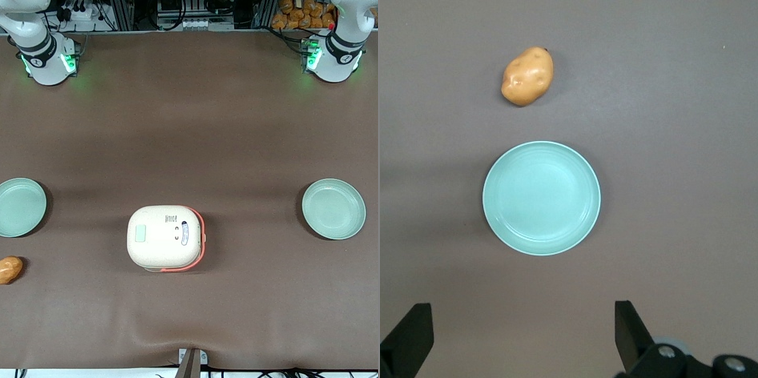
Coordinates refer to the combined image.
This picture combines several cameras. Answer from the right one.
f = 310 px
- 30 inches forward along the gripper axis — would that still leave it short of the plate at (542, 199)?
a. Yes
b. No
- b
